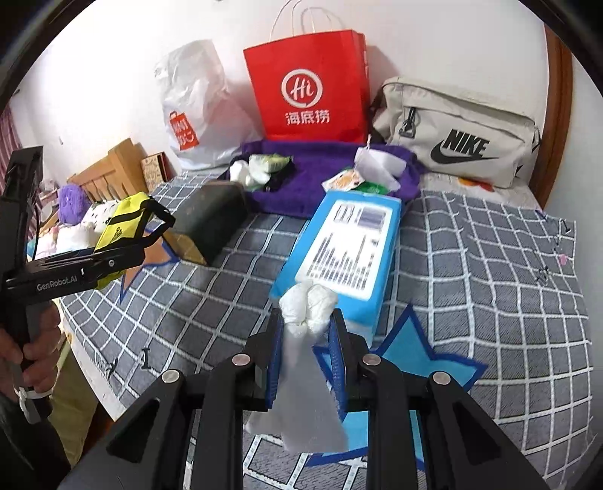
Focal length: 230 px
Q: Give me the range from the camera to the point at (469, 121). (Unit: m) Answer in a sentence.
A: From where the picture was taken, the point at (469, 121) is about 0.288 meters away.
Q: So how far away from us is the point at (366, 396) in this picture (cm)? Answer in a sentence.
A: From the viewpoint of this photo, the point at (366, 396) is 6.3 centimeters away.
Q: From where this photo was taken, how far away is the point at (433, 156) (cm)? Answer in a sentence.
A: Seen from the camera, the point at (433, 156) lies at a depth of 35.8 centimeters.
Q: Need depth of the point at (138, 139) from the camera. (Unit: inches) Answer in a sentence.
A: The point at (138, 139) has a depth from the camera of 28.4 inches.
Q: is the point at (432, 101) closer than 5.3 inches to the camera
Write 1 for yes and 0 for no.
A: 0
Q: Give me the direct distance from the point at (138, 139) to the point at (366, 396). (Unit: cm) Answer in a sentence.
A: The point at (138, 139) and the point at (366, 396) are 114.2 centimeters apart.
